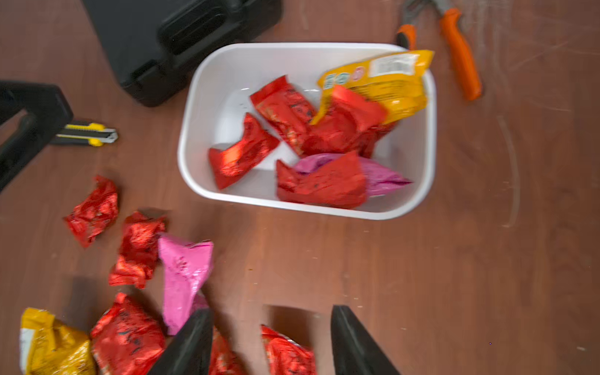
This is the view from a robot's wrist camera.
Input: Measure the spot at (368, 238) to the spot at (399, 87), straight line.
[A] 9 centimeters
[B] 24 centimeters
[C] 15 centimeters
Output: C
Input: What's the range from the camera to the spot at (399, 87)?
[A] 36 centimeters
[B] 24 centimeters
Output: B
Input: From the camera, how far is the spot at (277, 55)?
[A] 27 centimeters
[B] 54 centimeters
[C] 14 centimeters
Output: A
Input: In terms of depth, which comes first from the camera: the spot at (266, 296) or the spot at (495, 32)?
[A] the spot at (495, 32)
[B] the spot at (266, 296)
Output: B
